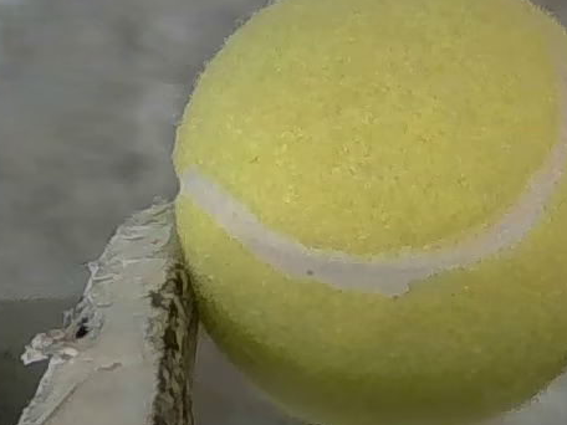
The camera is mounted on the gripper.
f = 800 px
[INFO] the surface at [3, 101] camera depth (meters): 0.54
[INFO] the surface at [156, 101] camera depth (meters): 0.53
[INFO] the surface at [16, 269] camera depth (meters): 0.55
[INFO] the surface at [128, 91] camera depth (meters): 0.53
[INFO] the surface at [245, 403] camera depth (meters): 0.55
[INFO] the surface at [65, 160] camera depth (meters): 0.54
